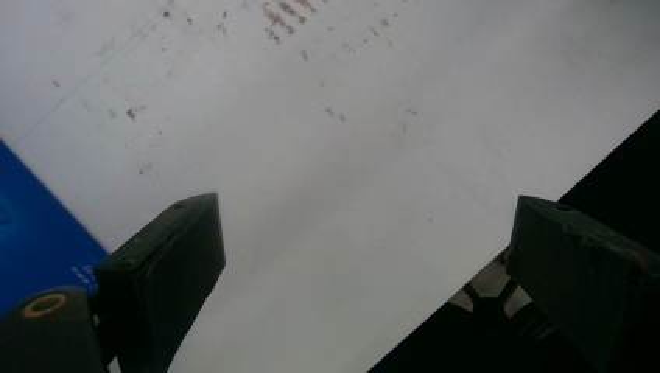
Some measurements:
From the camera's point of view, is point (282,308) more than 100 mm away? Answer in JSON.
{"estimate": true}
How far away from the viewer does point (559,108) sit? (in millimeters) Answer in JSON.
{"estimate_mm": 249}
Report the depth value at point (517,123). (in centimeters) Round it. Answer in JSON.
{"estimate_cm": 25}
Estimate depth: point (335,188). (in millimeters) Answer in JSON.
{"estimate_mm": 248}
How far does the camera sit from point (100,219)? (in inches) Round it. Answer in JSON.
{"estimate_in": 10}
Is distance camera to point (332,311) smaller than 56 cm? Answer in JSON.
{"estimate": true}
